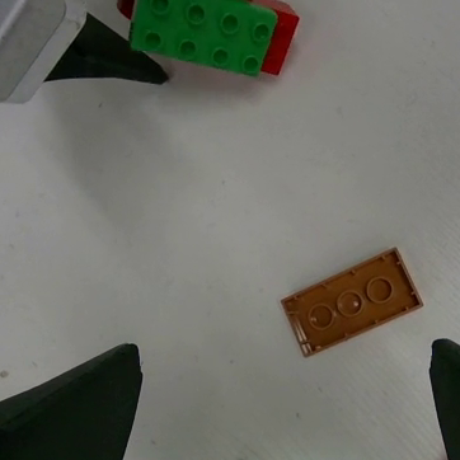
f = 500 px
Give the straight-line distance between the orange plate seen at (366,296) and the tool tip.
A: 1.0 centimetres
B: 10.9 centimetres
C: 5.0 centimetres
D: 2.3 centimetres
Answer:
B
Please report the distance between the lens and the green brick seen at (188,23).
A: 22.7 centimetres
B: 12.6 centimetres
Answer:
A
Where does the green brick seen at (188,23) sit laterally compared with the fingertips?
A: left by 4.6 centimetres
B: right by 4.6 centimetres
Answer:
A
